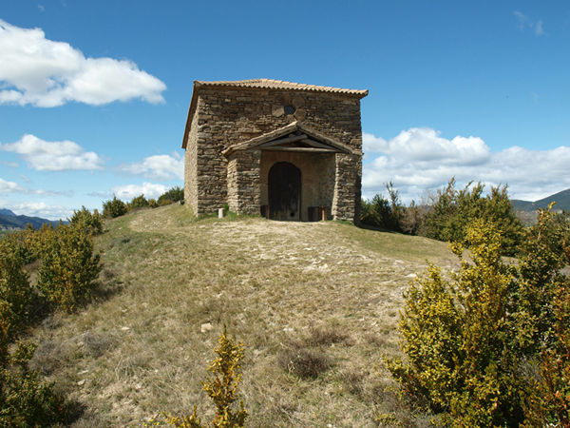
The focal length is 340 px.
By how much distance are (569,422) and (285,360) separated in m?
2.83

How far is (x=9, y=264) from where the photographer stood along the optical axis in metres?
7.32

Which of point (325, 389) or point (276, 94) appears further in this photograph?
point (276, 94)

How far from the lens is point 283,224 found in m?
12.0

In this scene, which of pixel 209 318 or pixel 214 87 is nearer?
pixel 209 318

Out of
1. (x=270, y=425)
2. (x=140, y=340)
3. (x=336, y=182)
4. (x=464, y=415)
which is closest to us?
(x=464, y=415)

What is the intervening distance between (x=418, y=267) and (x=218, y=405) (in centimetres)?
592

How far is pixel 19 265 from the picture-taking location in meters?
7.69

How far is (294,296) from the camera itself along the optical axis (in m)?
6.16

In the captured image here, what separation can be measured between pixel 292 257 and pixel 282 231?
2.72 meters

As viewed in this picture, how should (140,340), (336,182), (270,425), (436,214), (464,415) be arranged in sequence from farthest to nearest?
(436,214)
(336,182)
(140,340)
(270,425)
(464,415)

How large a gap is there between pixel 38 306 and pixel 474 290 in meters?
8.72

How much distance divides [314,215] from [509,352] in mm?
12083

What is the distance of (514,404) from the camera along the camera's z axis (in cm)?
274

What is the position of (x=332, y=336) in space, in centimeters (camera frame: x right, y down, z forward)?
(66, 170, 470)

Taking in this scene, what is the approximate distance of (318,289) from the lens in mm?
6309

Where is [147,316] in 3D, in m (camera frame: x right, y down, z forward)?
(-2.60, 1.94, 6.39)

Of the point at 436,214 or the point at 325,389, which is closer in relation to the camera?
the point at 325,389

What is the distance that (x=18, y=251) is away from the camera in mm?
10836

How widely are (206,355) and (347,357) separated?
2.02 metres

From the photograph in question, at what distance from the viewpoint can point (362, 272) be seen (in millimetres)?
6984

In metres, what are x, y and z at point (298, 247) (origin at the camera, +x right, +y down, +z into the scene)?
(0.37, 0.90, 9.00)

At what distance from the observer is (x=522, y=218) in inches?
656
